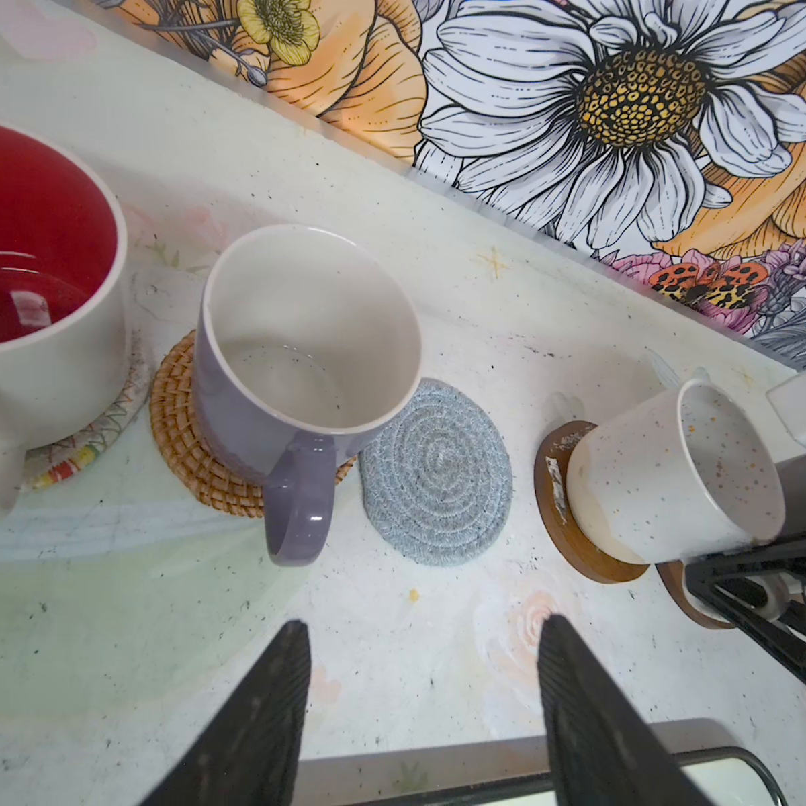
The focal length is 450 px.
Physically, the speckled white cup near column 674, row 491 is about 12.2 centimetres in length.
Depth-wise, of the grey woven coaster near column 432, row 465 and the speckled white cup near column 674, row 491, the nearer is the speckled white cup.
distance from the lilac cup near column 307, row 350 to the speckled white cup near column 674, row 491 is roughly 21.1 centimetres
